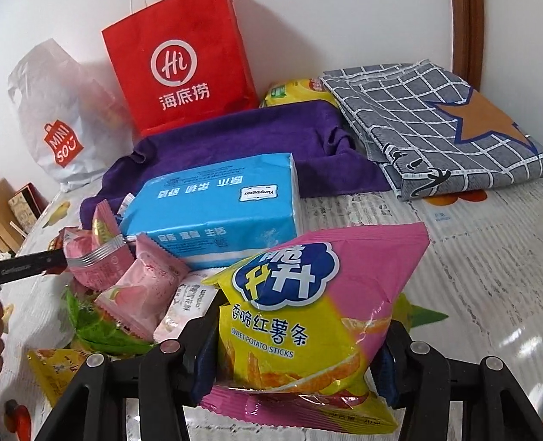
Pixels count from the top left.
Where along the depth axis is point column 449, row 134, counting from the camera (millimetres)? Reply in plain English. Its depth is about 279 mm.
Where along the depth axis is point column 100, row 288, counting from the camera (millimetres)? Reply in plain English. Its depth is about 172 mm.
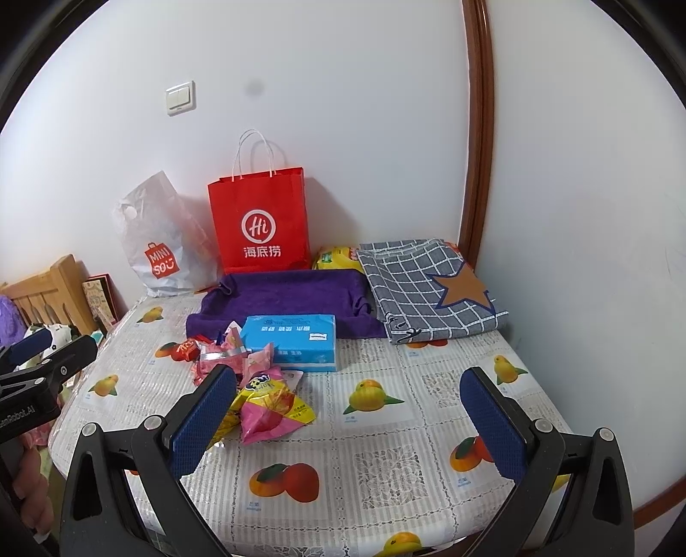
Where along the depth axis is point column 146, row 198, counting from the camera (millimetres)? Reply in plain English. Its depth is about 435 mm.
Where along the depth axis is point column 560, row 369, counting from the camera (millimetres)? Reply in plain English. Its depth is about 403 mm.
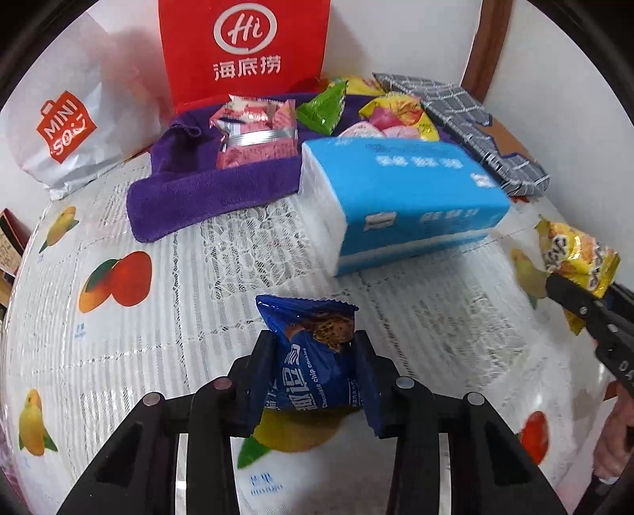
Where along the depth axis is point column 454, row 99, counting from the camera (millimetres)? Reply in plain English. Its depth is about 341 mm.
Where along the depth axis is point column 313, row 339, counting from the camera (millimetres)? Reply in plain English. Its depth is about 105 mm.
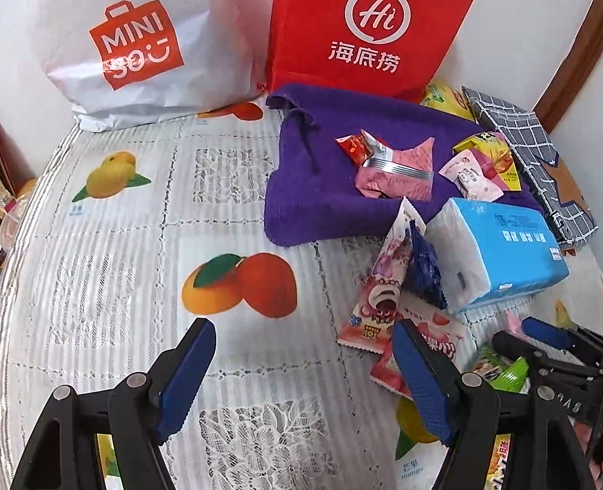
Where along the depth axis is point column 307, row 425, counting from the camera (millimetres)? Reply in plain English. Its depth is about 150 mm.
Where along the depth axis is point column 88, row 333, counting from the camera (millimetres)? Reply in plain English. Its depth is about 152 mm.
